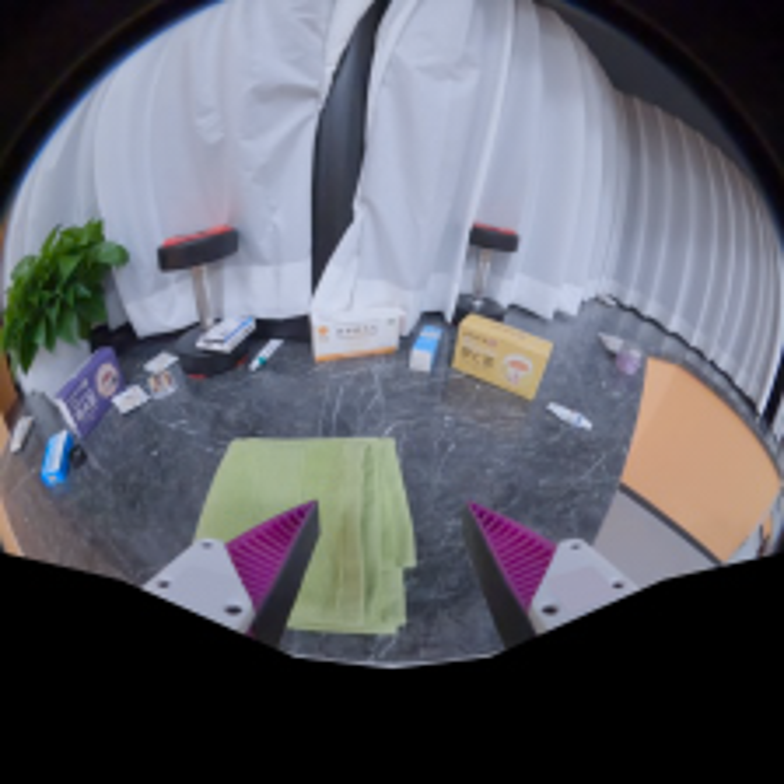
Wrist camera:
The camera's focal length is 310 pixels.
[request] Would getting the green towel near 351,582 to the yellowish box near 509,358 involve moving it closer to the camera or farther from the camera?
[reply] farther
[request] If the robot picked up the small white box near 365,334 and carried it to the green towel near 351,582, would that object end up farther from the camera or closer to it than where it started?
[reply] closer
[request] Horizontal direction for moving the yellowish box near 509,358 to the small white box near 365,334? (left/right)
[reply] left
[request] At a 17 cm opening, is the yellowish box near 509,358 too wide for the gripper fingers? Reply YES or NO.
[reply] NO
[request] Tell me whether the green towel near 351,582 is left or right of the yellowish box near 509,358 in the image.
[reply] left
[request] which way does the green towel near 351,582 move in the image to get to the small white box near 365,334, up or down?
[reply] up
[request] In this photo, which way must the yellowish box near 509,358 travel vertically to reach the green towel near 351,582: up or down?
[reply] down
